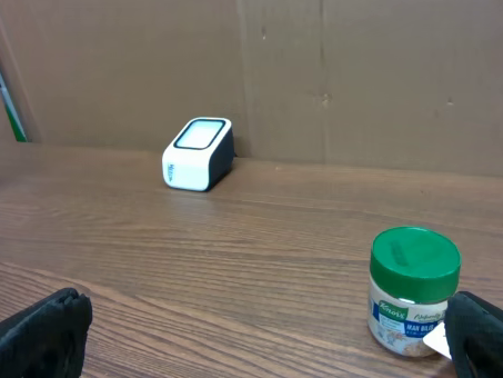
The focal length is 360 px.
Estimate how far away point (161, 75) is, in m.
0.709
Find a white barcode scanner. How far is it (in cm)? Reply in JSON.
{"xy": [197, 159], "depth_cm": 56.7}
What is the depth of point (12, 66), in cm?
86.5
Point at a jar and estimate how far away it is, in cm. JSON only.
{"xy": [414, 267], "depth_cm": 26.0}
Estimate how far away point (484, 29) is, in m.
0.486
